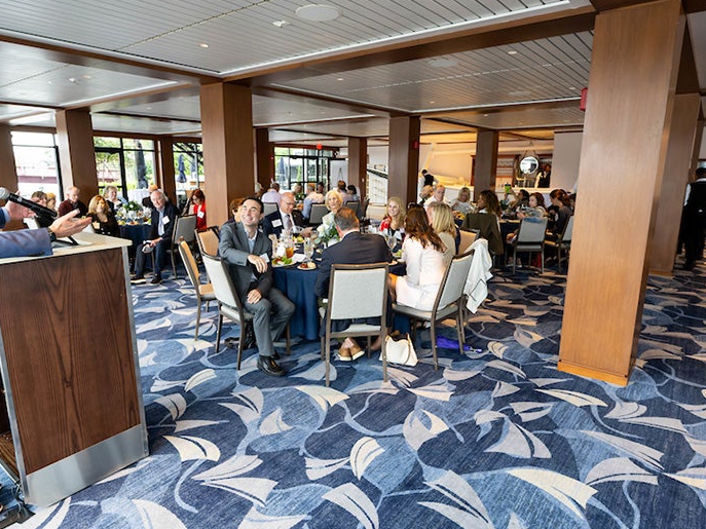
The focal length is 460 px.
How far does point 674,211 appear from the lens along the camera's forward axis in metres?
7.14

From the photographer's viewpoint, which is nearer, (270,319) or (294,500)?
(294,500)

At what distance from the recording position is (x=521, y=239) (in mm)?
7060

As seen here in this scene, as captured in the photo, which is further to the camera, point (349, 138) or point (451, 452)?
point (349, 138)

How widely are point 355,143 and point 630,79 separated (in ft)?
47.6

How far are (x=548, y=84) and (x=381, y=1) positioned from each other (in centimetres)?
429

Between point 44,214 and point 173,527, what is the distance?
1.60 metres

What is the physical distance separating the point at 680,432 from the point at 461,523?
1785 millimetres

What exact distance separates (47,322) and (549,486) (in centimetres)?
263

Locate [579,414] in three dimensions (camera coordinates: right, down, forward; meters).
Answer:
(1.58, 1.05, 3.10)

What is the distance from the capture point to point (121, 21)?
14.6ft

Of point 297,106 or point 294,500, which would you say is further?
point 297,106

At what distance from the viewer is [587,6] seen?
354 cm

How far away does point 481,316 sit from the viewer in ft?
17.2

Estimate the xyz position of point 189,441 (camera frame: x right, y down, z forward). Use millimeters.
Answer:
(-1002, 1093, 2835)

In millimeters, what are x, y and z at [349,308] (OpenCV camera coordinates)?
(-17, 328, 3361)

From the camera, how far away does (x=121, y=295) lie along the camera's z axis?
8.01 ft

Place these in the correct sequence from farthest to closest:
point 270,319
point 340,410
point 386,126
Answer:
point 386,126 → point 270,319 → point 340,410

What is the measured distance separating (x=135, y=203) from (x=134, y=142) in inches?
430

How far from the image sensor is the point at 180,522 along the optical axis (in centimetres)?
218

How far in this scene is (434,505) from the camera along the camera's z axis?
2249 millimetres

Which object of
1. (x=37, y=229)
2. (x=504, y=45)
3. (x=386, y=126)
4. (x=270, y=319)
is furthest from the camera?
(x=386, y=126)

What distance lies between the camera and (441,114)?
34.2ft
